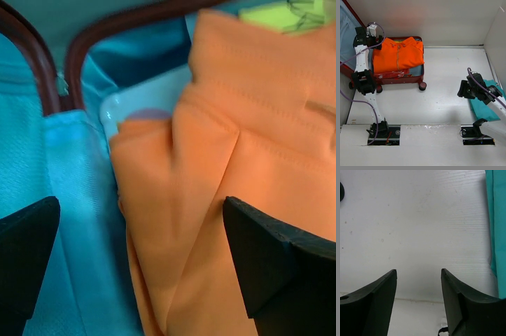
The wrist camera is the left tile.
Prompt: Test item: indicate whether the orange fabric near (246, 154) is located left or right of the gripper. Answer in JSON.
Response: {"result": "right"}

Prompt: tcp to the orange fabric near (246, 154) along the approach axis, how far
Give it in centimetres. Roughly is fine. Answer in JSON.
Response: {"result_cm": 3}

